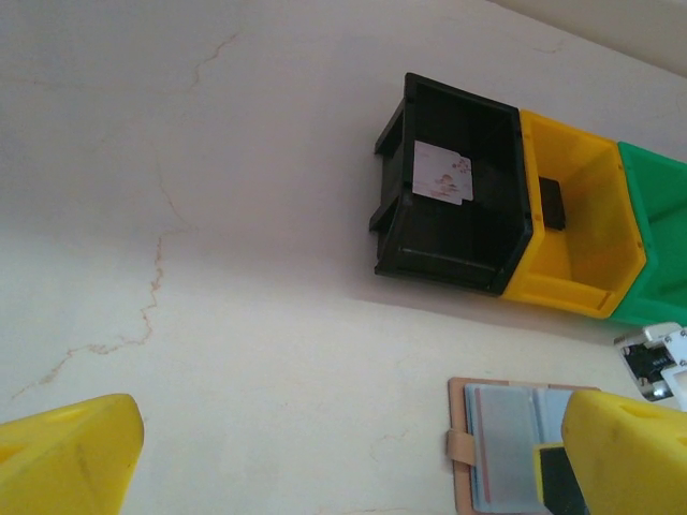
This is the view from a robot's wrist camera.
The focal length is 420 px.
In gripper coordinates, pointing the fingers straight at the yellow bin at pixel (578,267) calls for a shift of 242 mm to the right and 129 mm down.
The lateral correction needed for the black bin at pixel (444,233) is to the right.
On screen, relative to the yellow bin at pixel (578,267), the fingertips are lower.
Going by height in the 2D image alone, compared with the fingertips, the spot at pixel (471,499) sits lower.
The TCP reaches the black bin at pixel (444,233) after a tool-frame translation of 95 mm to the right, 86 mm down and 314 mm forward.
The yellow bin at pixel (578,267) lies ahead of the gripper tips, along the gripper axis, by 325 mm.
